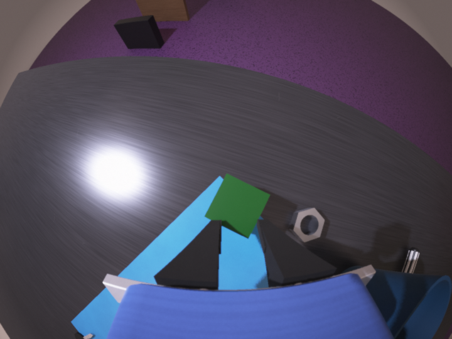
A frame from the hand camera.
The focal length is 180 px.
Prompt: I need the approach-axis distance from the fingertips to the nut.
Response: around 1.5 centimeters

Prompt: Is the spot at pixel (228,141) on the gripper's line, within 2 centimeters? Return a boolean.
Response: false

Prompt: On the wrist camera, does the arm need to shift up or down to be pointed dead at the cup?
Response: down

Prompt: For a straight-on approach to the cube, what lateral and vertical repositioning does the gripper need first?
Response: left: 0.1 centimeters, up: 0.9 centimeters

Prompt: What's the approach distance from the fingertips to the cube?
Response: around 0.7 centimeters

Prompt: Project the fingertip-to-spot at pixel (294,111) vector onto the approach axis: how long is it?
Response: around 8.2 centimeters

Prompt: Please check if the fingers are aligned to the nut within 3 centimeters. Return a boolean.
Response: false

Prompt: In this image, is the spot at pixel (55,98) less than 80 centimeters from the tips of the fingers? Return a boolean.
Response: true

